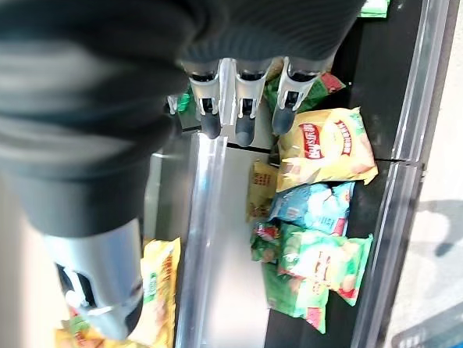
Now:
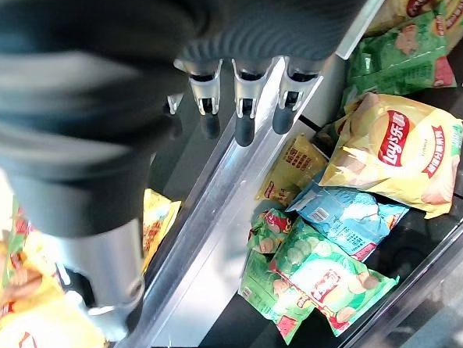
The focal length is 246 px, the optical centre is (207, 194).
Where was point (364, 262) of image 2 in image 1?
[344, 235]
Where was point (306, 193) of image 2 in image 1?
[276, 201]
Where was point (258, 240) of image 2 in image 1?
[260, 253]
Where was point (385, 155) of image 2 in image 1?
[309, 154]
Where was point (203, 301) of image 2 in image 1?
[243, 327]
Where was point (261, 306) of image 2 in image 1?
[288, 308]
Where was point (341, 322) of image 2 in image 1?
[349, 290]
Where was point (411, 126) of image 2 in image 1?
[318, 128]
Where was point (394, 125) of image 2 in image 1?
[307, 133]
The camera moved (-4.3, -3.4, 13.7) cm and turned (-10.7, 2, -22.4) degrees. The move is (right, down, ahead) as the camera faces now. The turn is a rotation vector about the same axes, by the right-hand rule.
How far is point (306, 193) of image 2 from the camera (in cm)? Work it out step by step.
Match in image 1: (276, 201)
Lens distortion: small
With the camera's turn undone = (276, 201) rotated by (10.7, -2, 22.4) degrees = (268, 180)
Parallax in x = 268 − 306 = -38 px
Pixels from centre = 268 − 207 = 61 px
Depth = (focal length × move right − pixels from centre × move ahead) / parallax = (246 × (-4.3) − 61 × 13.7) / (-38) = (-1057.8 − 835.7) / (-38) = -1893.5 / (-38) = 49.8 cm
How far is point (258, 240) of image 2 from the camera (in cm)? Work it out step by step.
Match in image 1: (260, 253)
Lens distortion: small
With the camera's turn undone = (260, 253) rotated by (10.7, -2, 22.4) degrees = (233, 220)
Parallax in x = 233 − 258 = -25 px
Pixels from centre = 233 − 207 = 26 px
Depth = (focal length × move right − pixels from centre × move ahead) / parallax = (246 × (-4.3) − 26 × 13.7) / (-25) = (-1057.8 − 356.2) / (-25) = -1414 / (-25) = 56.6 cm
